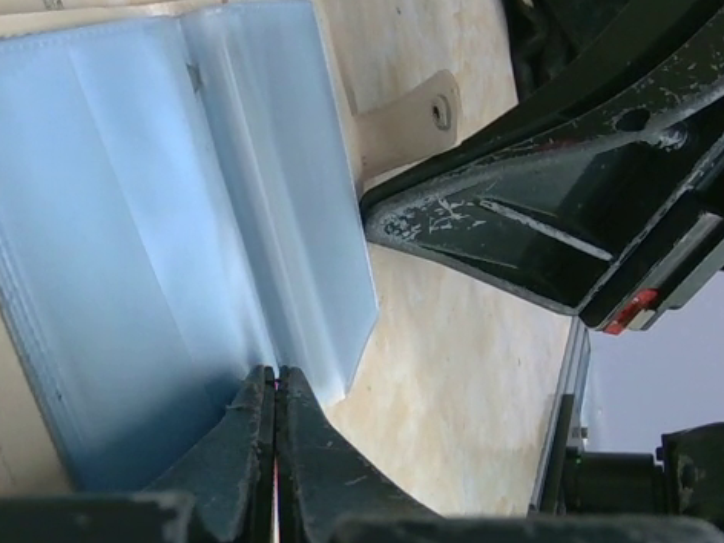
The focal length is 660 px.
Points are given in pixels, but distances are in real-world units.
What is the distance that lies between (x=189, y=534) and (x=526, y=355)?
460 mm

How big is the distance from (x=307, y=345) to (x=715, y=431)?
0.406m

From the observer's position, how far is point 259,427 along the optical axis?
106 millimetres

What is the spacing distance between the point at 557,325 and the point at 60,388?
1.856 ft

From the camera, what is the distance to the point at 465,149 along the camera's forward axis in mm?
206

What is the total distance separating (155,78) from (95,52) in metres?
0.016

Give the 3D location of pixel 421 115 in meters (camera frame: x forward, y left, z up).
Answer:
(0.222, -0.018, 0.050)

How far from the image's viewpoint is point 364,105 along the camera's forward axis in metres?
0.238

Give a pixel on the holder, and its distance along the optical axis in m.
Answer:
(75,233), 0.104 m

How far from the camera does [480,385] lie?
35.2cm

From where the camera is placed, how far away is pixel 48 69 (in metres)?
0.102

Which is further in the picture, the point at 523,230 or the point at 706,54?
the point at 523,230

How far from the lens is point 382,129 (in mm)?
229

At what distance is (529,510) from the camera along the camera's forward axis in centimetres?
43.7

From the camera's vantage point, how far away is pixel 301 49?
0.180 m

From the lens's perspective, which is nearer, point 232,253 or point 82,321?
point 82,321

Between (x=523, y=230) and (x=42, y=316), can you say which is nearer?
(x=42, y=316)

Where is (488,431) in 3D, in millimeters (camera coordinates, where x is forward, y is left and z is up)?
(362, -66, -86)
